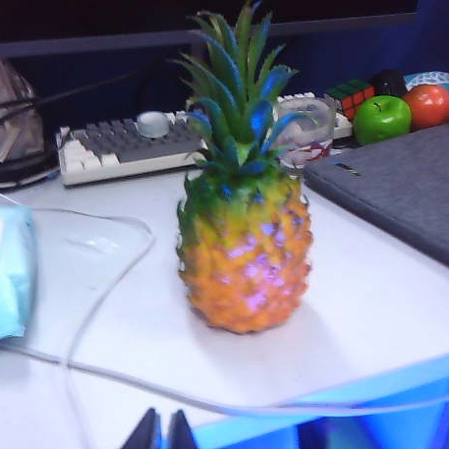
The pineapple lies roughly twenty-one centimetres from the fingertips.
